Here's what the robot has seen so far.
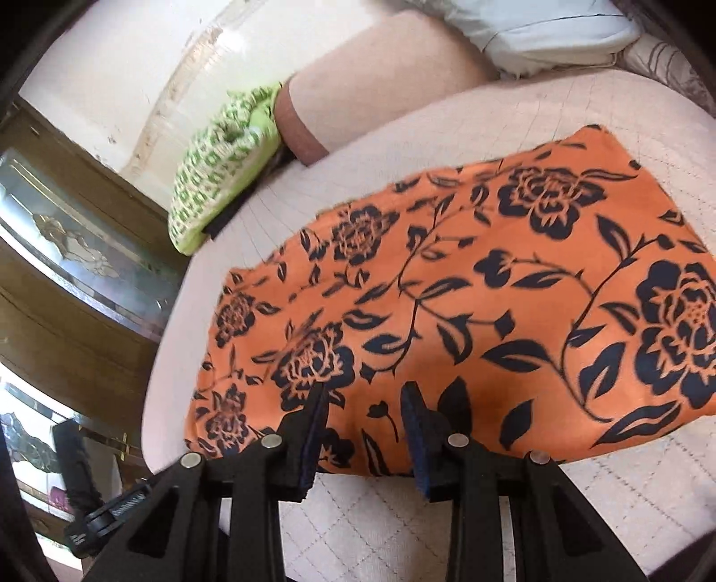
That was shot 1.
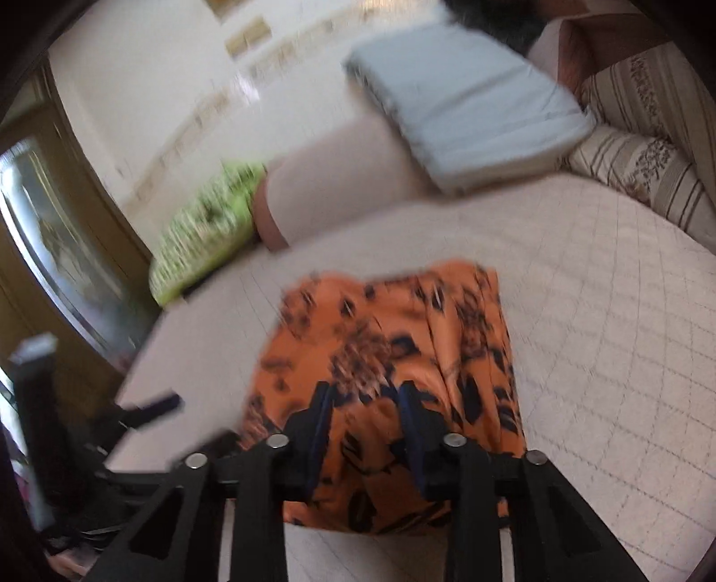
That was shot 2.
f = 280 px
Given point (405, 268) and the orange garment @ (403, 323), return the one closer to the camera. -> orange garment @ (403, 323)
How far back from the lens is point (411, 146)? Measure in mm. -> 449
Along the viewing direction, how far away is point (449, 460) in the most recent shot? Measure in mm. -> 70
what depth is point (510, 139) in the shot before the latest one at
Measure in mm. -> 237
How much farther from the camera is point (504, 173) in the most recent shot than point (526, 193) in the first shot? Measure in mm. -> 237
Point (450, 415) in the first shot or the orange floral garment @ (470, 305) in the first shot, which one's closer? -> point (450, 415) in the first shot
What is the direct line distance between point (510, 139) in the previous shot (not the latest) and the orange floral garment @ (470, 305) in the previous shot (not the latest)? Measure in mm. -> 244
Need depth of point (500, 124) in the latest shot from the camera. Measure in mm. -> 347
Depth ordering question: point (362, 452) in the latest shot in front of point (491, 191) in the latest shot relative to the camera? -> Yes
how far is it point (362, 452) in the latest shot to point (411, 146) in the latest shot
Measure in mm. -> 517
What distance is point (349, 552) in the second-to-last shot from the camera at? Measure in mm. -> 139
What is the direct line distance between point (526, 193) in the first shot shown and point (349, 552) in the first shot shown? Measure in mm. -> 281
